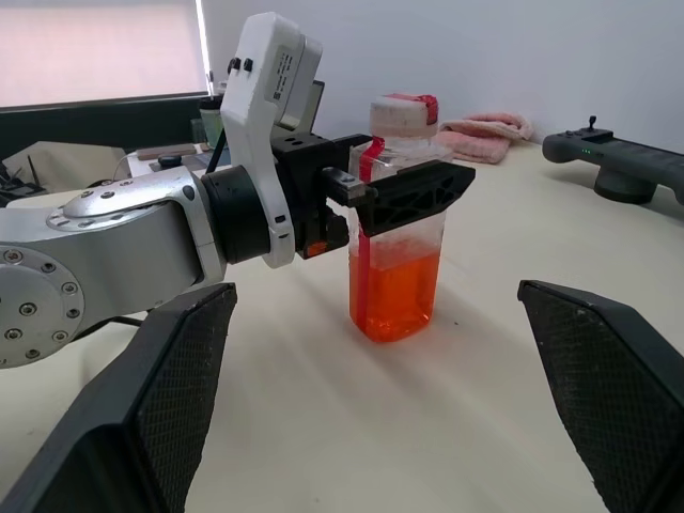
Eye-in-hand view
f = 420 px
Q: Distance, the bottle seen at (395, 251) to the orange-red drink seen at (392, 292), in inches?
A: About 1.2 in apart.
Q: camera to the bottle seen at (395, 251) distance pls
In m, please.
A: 0.254 m, roughly.
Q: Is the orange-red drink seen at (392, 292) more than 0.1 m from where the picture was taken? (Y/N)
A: Y
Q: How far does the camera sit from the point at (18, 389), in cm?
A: It's about 25.5 cm away.
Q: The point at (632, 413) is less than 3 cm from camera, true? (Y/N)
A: N
